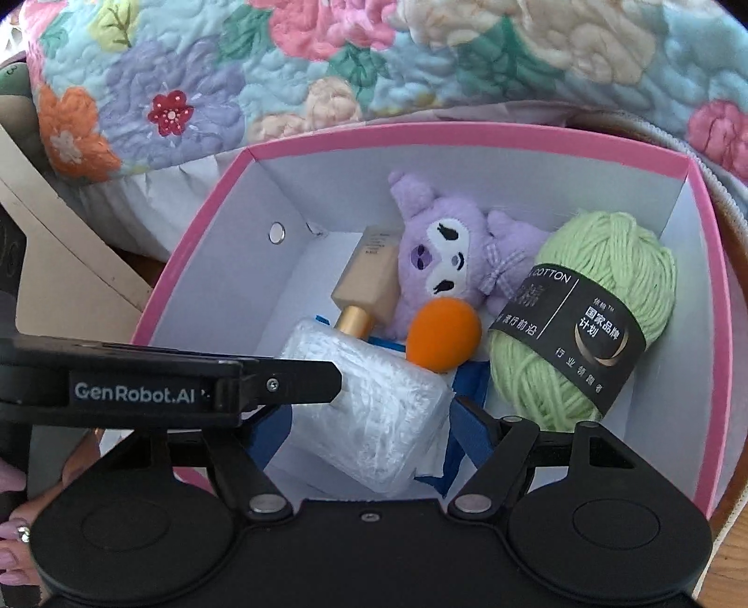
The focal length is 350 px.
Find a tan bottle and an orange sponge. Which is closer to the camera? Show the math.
Tan bottle: pixel (367, 290), depth ≈ 21.7 cm
Orange sponge: pixel (445, 330), depth ≈ 18.5 cm
Depths: 18.5 < 21.7
Answer: orange sponge
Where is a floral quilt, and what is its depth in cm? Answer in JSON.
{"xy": [139, 85], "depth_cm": 19.7}
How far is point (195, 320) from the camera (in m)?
0.218
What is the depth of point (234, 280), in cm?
24.3
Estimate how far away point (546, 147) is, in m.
0.136
